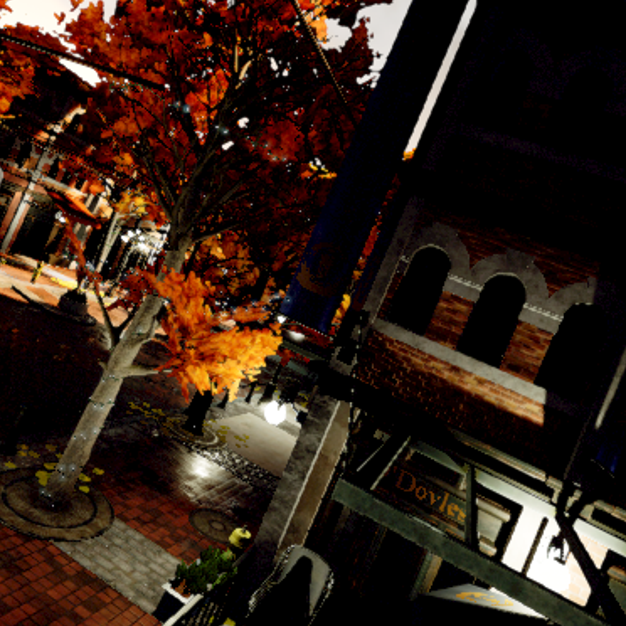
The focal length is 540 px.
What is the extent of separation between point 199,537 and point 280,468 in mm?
4697

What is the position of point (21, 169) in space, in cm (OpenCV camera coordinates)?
(-1390, -694, 2505)

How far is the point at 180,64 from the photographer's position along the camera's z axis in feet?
25.9

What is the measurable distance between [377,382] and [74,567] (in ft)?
14.6

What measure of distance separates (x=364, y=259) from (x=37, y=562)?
15829 millimetres

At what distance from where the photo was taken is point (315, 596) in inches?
265

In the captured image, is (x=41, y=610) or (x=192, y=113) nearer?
(x=41, y=610)

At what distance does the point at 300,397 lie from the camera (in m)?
22.6

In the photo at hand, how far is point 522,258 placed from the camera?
6.66 m

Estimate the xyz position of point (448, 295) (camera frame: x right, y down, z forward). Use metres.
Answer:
(1.74, -0.26, 6.91)

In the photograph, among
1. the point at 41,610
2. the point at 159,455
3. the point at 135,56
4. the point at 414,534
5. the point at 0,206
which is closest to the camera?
the point at 414,534

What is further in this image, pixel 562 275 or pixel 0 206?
pixel 0 206

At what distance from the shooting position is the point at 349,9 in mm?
6608

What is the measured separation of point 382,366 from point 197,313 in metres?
2.49

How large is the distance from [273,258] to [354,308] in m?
6.48

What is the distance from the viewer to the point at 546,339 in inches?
258

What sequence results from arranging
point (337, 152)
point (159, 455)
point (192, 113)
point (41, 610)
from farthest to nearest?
point (192, 113)
point (159, 455)
point (337, 152)
point (41, 610)

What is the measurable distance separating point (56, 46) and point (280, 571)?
6.72 metres

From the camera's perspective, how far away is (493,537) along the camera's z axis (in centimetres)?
678

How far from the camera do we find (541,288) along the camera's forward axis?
6.60 metres

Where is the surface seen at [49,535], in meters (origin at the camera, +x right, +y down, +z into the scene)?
(-3.46, 2.89, 7.32)

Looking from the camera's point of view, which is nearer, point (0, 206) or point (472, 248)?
point (472, 248)

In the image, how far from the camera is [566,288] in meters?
6.52
